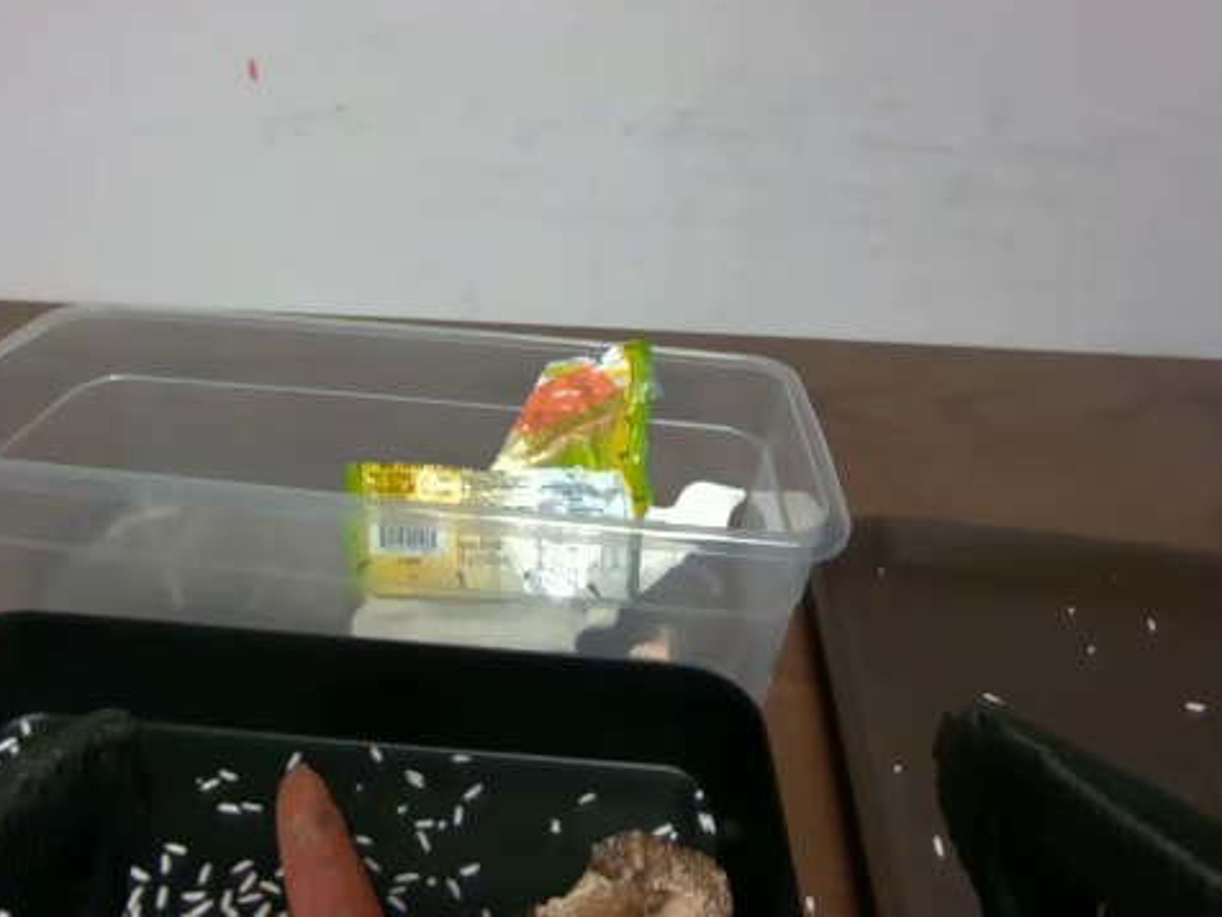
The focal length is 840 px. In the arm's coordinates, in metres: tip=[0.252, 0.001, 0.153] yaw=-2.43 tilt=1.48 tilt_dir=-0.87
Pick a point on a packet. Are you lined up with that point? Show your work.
Packet: at (540, 481)
Spot straight below the gripper: below the image
Offset right in the image ≈ 0.003 m
Offset up in the image ≈ 0.209 m
Image right, in the arm's axes = (cos(yaw), sin(yaw)) = (cos(-2.43), sin(-2.43)) = (-0.757, -0.653)
Image up, in the arm's axes = (-sin(yaw), cos(yaw)) = (0.653, -0.757)
Move = offset right × image right + offset up × image up = 0.003 × (-0.757, -0.653) + 0.209 × (0.653, -0.757) = (0.134, -0.160) m
Goal = tip + move = (0.252, 0.001) + (0.134, -0.160) = (0.386, -0.159) m
Distance to move = √(0.134² + (-0.160)²) = 0.209 m
Lined up (within 0.02 m)? 0.209 ≥ 0.02, so no
